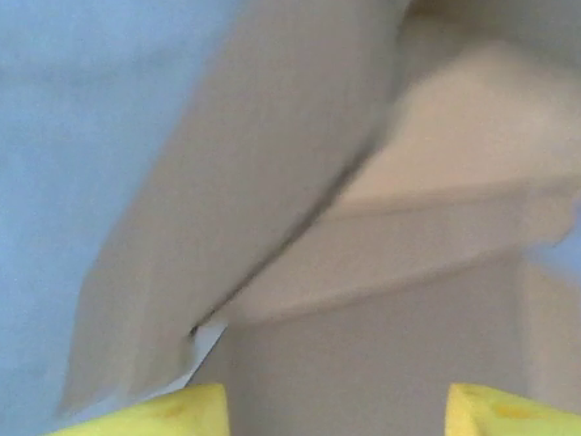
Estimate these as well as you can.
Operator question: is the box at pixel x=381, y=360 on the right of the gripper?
yes
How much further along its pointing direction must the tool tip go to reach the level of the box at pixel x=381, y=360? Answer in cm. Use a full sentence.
Depth-wise, along the approach, the box at pixel x=381, y=360 lies in front of the fingers by 15 centimeters.
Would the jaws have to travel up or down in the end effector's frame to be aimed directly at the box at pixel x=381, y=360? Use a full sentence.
In the tool frame, the vertical direction toward the box at pixel x=381, y=360 is down.
